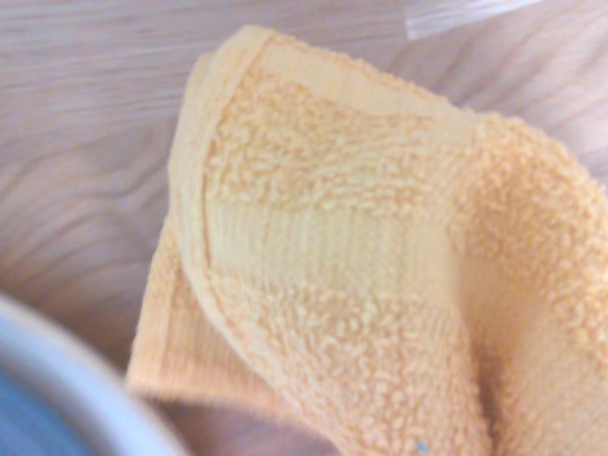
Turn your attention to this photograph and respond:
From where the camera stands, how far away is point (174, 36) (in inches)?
7.34

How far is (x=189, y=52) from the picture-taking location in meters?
0.187

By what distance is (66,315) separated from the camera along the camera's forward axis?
0.203 metres

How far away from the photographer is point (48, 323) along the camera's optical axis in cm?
20.2

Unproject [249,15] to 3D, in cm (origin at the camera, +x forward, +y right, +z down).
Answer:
(18.6, -2.0, -7.0)

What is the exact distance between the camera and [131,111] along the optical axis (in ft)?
0.625

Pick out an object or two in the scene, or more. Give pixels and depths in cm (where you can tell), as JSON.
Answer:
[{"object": "blue plate", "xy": [29, 427], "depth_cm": 18.5}, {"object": "towel", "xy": [361, 284]}]

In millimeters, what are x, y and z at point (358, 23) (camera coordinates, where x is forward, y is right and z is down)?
(188, 15, -68)

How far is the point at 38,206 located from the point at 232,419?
101 millimetres

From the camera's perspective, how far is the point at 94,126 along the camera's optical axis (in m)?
0.191

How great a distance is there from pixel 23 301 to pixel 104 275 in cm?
2.9

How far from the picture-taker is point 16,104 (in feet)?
0.620

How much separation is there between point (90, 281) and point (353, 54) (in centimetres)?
12.0

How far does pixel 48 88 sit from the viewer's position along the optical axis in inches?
7.42

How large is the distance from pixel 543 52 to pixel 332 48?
0.070m
